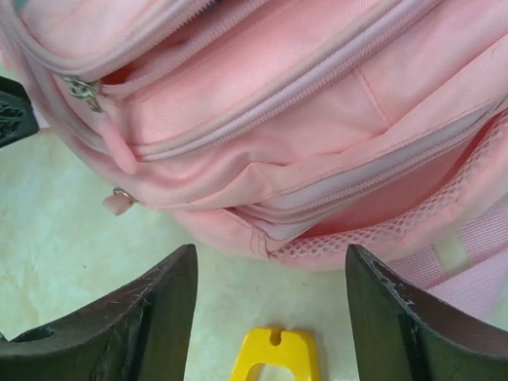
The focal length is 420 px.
The strap at pixel x=467, y=289 lies ahead of the gripper tips, along the gripper axis, by 1.7 centimetres.
The TCP must translate sideways to align with the bag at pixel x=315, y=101, by 1.6 centimetres right.
Along the tool axis, the bag sits beyond the tool tip by 4.4 centimetres.
